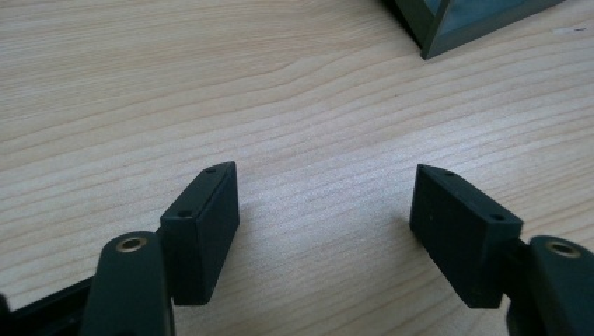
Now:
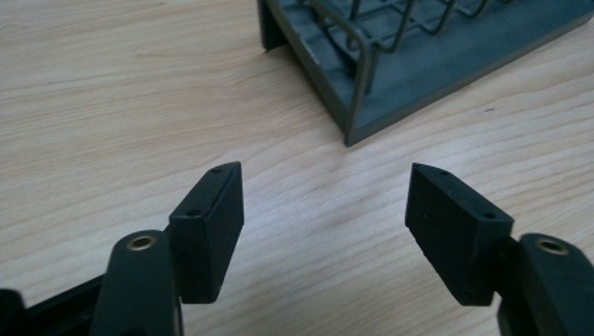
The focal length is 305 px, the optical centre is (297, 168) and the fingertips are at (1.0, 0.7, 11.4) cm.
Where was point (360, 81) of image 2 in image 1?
out of view
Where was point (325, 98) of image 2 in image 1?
[402, 11]
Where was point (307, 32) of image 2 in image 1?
out of view
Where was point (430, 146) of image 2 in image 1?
[515, 61]
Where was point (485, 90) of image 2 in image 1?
[573, 11]
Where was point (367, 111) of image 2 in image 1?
[451, 18]
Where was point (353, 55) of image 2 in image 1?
out of view
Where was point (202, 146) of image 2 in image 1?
[271, 54]
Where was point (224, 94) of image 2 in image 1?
[290, 9]
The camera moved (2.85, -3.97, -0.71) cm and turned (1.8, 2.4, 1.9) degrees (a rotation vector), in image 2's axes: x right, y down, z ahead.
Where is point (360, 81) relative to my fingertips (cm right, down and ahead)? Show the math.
In image 1: out of view, so can't triangulate
Estimated depth ≈ 13.1 cm
Right of the camera = (x − centre x) × depth / focal length = (360 − 297) × 13.1 / 305 = 2.7 cm
Down from the camera = (y − centre y) × depth / focal length = (81 − 168) × 13.1 / 305 = -3.7 cm
From the fingertips = (right, down, depth) − fingertips = (2.7, -3.7, 13.1) − (1.0, 0.7, 11.4) = (1.7, -4.4, 1.7) cm
Between the fingers? no
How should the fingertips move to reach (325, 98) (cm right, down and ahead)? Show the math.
In image 1: (402, 11)
Lens distortion: small
With the camera's turn undone = (402, 11) rotated by (-1.8, -2.4, -1.9) degrees = (381, 22)
Disparity in y = 22 − 98 = -76 px
Pixels from centre = 22 − 168 = -146 px
Depth = (focal length × move down − pixels from centre × move ahead) / disparity = (305 × (-3.97) − (-146) × (-0.71)) / (-76) = (-1210.85 − 103.66) / (-76) = -1314.51 / (-76) = 17.3 cm
Right of the camera = (x − centre x) × depth / focal length = (325 − 297) × 17.3 / 305 = 1.6 cm
Down from the camera = (y − centre y) × depth / focal length = (98 − 168) × 17.3 / 305 = -4.0 cm
From the fingertips = (right, down, depth) − fingertips = (1.6, -4.0, 17.3) − (1.0, 0.7, 11.4) = (0.6, -4.7, 5.9) cm
Between the fingers? no
